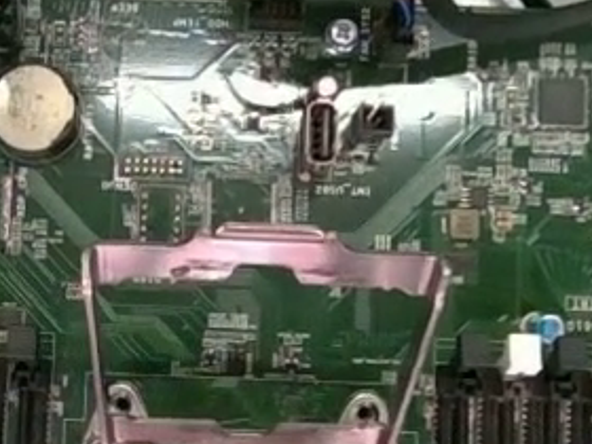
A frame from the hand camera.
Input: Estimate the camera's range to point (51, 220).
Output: 19.0cm
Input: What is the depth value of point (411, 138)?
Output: 20.4cm
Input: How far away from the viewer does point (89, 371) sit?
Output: 18.5cm
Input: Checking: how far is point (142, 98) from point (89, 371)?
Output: 6.5cm
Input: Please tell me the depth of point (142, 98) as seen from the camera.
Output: 19.8cm
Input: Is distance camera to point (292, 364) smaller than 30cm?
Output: Yep
